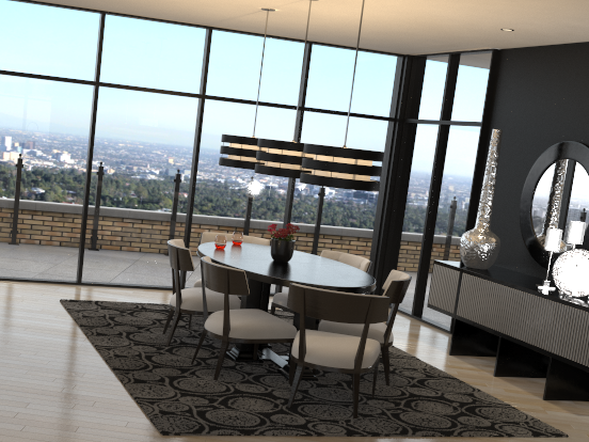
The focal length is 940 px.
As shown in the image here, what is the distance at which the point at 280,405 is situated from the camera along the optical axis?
599 cm

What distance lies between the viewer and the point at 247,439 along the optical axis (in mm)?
5253

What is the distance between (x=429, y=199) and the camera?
987 cm

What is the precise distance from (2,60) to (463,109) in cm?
452

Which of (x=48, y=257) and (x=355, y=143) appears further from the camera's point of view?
(x=355, y=143)

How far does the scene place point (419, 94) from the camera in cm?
1035

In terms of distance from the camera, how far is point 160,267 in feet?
32.1

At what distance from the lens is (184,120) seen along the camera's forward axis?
31.8 ft

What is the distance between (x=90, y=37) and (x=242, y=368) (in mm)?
4127

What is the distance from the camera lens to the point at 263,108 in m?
10.0

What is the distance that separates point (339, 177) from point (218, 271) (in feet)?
3.37

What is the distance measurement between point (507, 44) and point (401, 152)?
83.0 inches

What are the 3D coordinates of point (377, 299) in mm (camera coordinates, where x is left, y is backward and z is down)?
(-505, -5845, 485)

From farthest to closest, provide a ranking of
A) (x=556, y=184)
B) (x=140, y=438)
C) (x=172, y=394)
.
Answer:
(x=556, y=184)
(x=172, y=394)
(x=140, y=438)

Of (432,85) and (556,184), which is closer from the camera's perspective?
(556,184)

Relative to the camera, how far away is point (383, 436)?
5.67 metres

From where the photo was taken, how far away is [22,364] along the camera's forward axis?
618cm

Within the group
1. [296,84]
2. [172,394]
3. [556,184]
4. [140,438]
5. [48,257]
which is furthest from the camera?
[296,84]

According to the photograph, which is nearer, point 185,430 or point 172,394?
point 185,430

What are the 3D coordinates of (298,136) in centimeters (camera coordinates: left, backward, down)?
(-3, -1013, -90)

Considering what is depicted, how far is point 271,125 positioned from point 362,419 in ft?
15.7

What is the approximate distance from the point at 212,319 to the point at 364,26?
3.25 meters

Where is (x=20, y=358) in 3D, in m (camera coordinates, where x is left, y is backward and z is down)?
(1.89, -6.34, 0.95)
